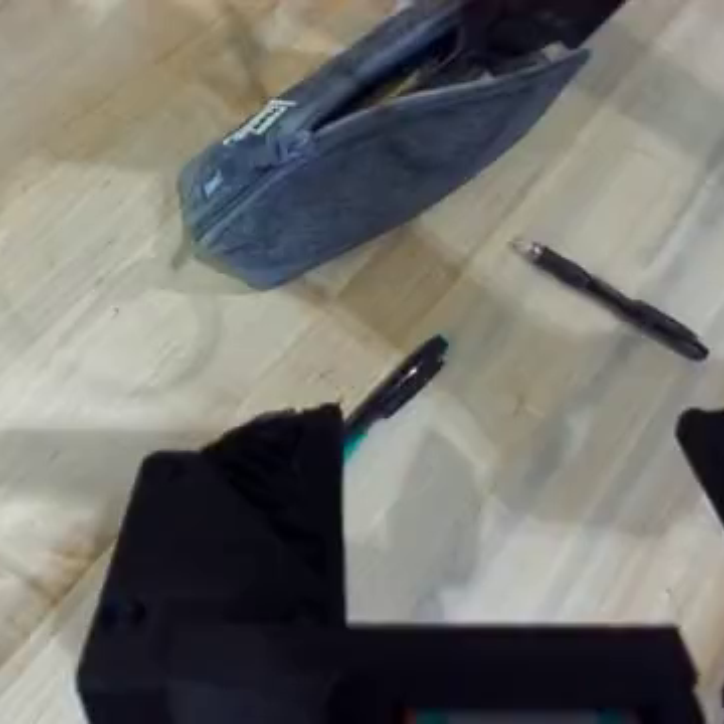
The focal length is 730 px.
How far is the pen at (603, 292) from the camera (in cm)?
46.1
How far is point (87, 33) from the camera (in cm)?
38.6
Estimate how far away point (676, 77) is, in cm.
50.6
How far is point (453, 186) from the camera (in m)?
0.392
